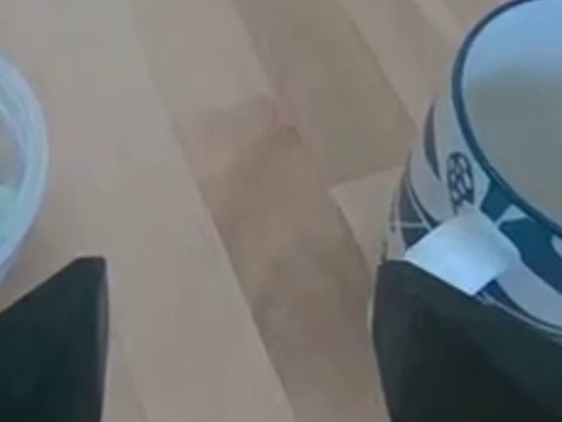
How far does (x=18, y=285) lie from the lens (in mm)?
268

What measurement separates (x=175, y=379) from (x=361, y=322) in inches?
2.69

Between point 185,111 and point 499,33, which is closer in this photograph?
point 499,33

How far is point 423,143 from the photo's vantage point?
224 mm

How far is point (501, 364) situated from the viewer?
7.8cm

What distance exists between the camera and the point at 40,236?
10.96 inches

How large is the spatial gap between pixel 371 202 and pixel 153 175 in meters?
0.084

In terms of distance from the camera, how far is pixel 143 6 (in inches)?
13.53

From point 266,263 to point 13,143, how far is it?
0.325 ft

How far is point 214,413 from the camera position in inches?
10.17

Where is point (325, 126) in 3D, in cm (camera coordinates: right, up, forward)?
(1.7, 3.5, 32.6)

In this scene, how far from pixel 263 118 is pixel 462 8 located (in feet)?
0.383

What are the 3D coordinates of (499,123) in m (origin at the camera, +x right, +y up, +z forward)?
(0.063, 0.026, 0.243)

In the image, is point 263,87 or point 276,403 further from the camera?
point 263,87

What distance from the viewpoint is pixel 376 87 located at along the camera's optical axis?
1.118ft

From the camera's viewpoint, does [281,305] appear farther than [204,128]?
No

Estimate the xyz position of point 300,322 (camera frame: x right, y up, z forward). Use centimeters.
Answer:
(0.6, -3.8, 28.0)

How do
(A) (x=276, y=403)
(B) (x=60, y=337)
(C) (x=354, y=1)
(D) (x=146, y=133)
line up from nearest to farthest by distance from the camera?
(B) (x=60, y=337), (A) (x=276, y=403), (D) (x=146, y=133), (C) (x=354, y=1)

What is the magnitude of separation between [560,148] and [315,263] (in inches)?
3.58

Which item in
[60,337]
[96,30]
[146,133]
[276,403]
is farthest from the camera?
[96,30]

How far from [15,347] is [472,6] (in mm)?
339

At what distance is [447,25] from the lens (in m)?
0.367

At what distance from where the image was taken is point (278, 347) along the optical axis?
0.274m
